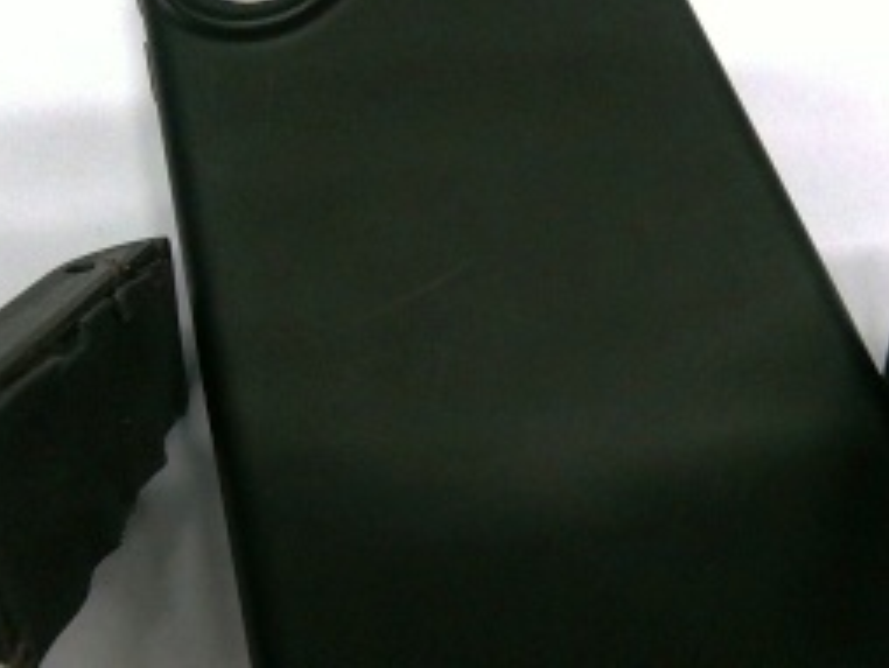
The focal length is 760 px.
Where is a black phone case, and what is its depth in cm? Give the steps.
Location: (568, 456)
Edges: (192, 307), (793, 206)
Apparent span = sqrt((793 - 192)^2 + (307 - 206)^2) = 609 px
Actual span ≈ 7.5 cm
Distance from the camera = focal length * actual span / apparent span = 760 * 7.5 / 609 = 9.4 cm
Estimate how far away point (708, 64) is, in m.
0.105
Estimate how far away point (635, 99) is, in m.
0.103
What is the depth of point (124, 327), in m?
0.074
